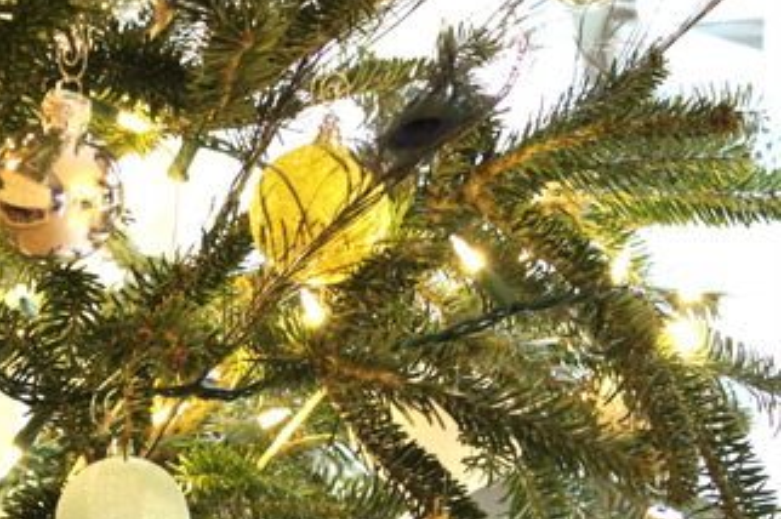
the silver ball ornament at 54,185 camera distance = 2.02 m
